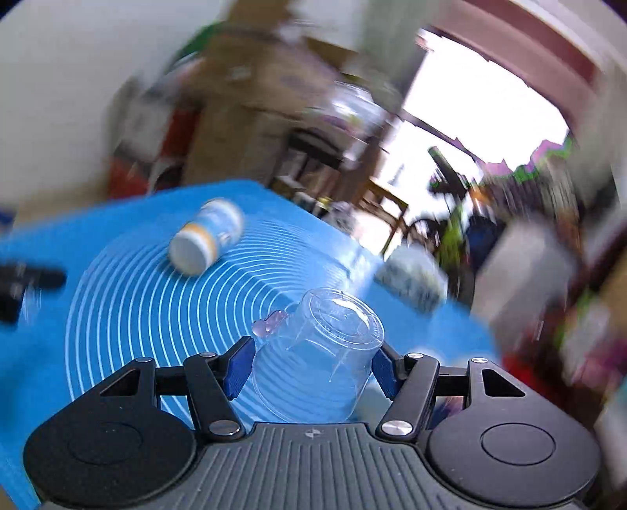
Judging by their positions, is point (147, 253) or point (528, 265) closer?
point (147, 253)

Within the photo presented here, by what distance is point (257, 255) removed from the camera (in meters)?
0.404

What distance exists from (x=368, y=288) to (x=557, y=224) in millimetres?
1556

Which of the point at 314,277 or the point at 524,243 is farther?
the point at 524,243

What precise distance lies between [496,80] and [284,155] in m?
2.726

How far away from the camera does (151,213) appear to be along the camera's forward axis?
1.186ft

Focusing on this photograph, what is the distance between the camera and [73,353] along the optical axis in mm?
164

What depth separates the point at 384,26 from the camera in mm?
1273

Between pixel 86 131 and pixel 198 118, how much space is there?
0.485 metres

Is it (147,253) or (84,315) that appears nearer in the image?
(84,315)

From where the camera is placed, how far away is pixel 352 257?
54.9 centimetres

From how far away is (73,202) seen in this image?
89.7cm

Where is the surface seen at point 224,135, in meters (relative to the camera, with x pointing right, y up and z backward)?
(-0.270, 0.418, -0.778)

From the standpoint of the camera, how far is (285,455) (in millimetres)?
48

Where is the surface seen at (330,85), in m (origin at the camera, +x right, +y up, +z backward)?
(0.054, 0.659, -0.868)

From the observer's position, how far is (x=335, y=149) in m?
0.765

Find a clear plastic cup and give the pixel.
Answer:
[317,353]

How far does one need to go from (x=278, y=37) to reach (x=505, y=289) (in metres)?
1.421
